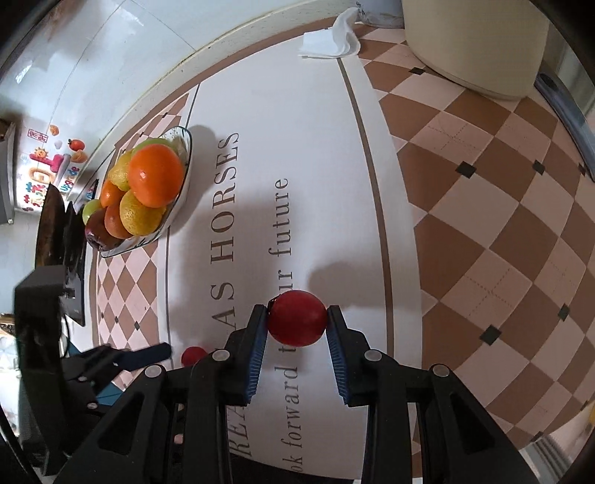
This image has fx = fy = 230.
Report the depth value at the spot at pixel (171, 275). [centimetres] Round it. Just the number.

23

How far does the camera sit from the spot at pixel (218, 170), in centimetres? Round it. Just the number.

22

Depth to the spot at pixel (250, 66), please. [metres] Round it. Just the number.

0.24

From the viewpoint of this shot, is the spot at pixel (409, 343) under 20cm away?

yes

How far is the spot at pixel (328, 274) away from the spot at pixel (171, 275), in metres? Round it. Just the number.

0.18

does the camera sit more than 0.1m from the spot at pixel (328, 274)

yes

